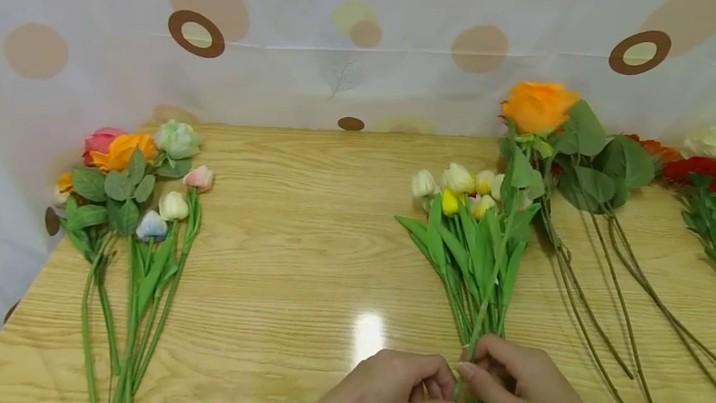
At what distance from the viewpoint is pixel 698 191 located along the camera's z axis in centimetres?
51.5

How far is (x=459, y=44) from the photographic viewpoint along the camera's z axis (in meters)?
0.51

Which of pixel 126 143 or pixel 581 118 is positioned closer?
pixel 581 118

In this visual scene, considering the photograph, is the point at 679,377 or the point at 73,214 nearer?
the point at 679,377

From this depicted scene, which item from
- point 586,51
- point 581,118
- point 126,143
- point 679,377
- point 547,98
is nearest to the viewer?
point 547,98

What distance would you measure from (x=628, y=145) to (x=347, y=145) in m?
0.42

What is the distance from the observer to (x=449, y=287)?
1.625ft

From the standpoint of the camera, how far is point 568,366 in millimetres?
445

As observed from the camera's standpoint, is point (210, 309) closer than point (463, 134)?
Yes

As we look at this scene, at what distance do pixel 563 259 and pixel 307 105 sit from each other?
1.437 feet

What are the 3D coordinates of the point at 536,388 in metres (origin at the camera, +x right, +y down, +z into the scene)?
(0.143, 0.166, 0.325)

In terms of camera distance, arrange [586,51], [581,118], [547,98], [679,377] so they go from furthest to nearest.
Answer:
[581,118] > [586,51] > [679,377] > [547,98]

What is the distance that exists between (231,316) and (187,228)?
155 mm

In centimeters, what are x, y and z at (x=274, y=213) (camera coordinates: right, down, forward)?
(-11.8, 1.8, 60.2)

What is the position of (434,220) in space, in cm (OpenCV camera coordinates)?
(9.8, 2.7, 51.4)

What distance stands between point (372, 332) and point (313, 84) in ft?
1.24

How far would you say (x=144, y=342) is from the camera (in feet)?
1.66

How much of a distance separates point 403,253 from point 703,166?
433 mm

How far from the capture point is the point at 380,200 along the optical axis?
59.7 centimetres

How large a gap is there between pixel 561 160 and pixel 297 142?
0.41m

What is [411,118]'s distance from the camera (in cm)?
63.9

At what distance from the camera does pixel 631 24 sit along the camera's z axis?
1.509 ft

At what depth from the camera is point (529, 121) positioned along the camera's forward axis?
0.37 metres
